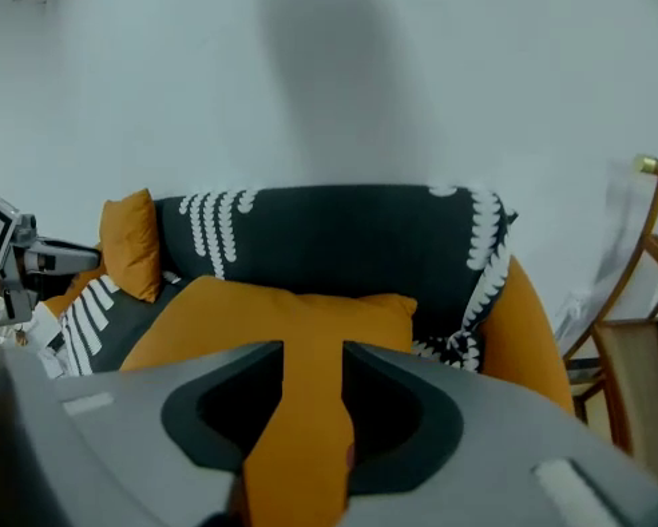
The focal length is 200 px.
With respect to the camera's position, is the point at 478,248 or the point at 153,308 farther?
the point at 153,308

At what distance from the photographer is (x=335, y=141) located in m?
0.323

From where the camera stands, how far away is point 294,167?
0.379 m

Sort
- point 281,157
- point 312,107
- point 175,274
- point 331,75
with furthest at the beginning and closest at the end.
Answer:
point 175,274 → point 281,157 → point 312,107 → point 331,75

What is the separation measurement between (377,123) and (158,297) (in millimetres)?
811

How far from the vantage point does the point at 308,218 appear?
369 mm

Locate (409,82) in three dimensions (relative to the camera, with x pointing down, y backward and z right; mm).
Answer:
(-266, -226, 127)

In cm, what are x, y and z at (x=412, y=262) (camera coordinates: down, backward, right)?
(0.0, -32.5, 13.8)

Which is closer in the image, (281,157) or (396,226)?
(396,226)

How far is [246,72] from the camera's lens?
0.273m

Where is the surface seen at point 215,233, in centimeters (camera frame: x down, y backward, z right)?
(-7.4, -46.6, -28.7)

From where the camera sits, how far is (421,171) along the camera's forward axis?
0.309 meters

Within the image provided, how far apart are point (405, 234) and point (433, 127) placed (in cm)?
17.7

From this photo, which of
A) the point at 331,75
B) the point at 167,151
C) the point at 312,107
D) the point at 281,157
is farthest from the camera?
the point at 167,151

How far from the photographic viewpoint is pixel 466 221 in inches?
10.90

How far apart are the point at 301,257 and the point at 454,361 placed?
324mm

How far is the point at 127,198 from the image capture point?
1.552 ft

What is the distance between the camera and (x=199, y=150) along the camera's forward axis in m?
0.420

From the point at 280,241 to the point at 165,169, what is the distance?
1.696 ft

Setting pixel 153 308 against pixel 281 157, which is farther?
pixel 153 308

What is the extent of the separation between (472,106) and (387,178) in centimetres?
18.2

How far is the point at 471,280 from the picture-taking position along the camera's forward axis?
0.296 metres

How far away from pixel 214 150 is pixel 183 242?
0.307 metres
